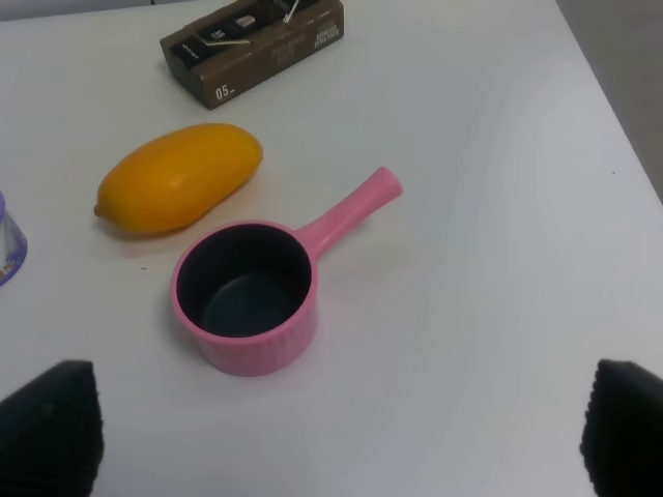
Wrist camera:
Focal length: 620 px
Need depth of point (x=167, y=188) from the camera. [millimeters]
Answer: Point (x=167, y=188) is at a depth of 417 mm.
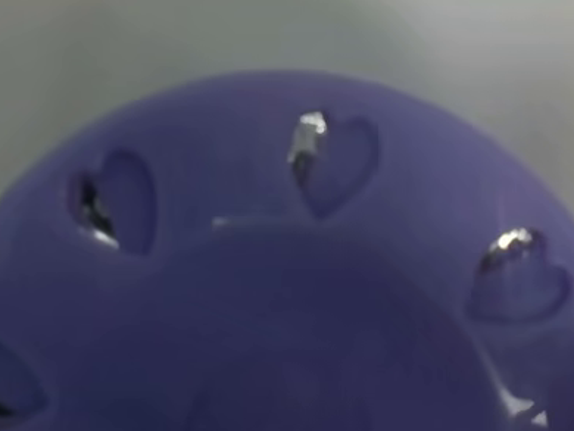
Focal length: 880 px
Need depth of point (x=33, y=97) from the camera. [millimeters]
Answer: Point (x=33, y=97) is at a depth of 135 mm.
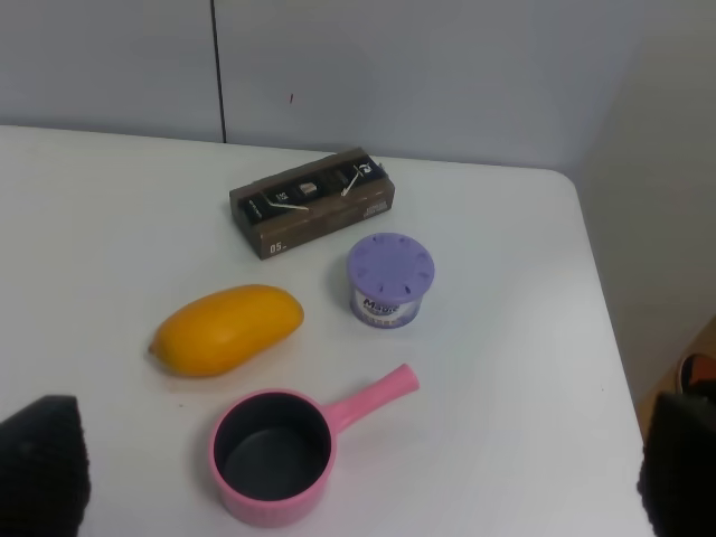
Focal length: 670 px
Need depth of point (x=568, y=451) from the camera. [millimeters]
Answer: Point (x=568, y=451) is at a depth of 543 mm.
